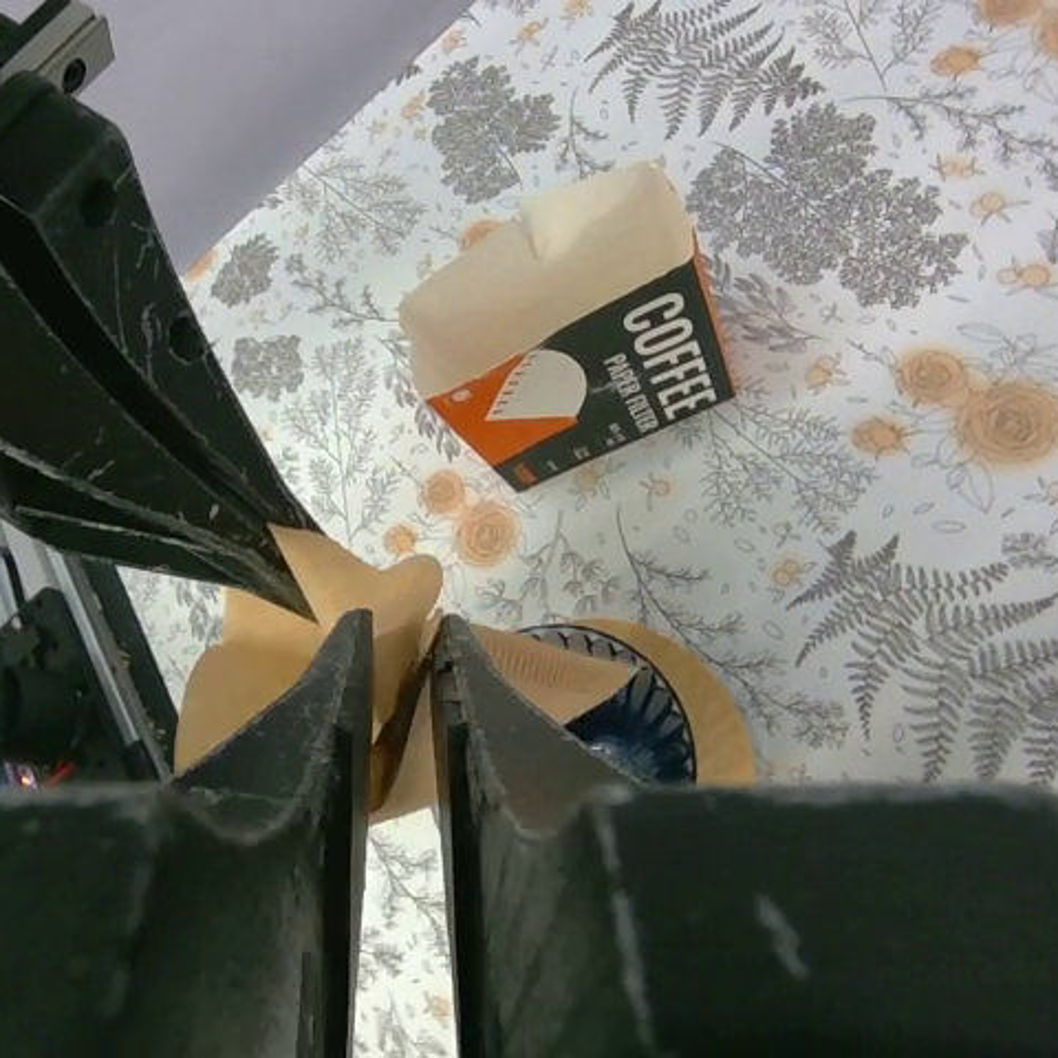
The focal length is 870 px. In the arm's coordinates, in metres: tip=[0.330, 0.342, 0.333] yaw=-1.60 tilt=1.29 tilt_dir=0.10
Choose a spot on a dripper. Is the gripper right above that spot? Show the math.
Dripper: pixel (660, 706)
Where the gripper would land: (408, 637)
Error right in the image ≈ 0.014 m
Error up in the image ≈ 0.016 m, ignoring height (the point only appears below the landing spot because of the viewpoint)
Image right, in the arm's axes = (cos(yaw), sin(yaw)) = (cos(-1.60), sin(-1.60)) = (-0.029, -1.000)
Image up, in the arm's axes = (-sin(yaw), cos(yaw)) = (1.000, -0.029)
Move = error right · image right + error up · image up = 0.014 · (-0.029, -1.000) + 0.016 · (1.000, -0.029) = (0.016, -0.014) m
Goal = tip + move = (0.330, 0.342) + (0.016, -0.014) = (0.346, 0.328) m
Length of the move = √(0.016² + (-0.014)²) = 0.021 m
Lined up (within 0.02 m)? 0.021 ≥ 0.02, so no
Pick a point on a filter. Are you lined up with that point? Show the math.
Filter: pixel (265, 664)
Where the gripper would land: (408, 637)
Error right in the image ≈ -0.054 m
Error up in the image ≈ 0.008 m, ignoring height (the point only appears below the landing spot because of the viewpoint)
Image right, in the arm's axes = (cos(yaw), sin(yaw)) = (cos(-1.60), sin(-1.60)) = (-0.029, -1.000)
Image up, in the arm's axes = (-sin(yaw), cos(yaw)) = (1.000, -0.029)
Move = error right · image right + error up · image up = -0.054 · (-0.029, -1.000) + 0.008 · (1.000, -0.029) = (0.010, 0.054) m
Goal = tip + move = (0.330, 0.342) + (0.010, 0.054) = (0.340, 0.396) m
Length of the move = √(0.010² + 0.054²) = 0.055 m
Lined up (within 0.02 m)? 0.055 ≥ 0.02, so no
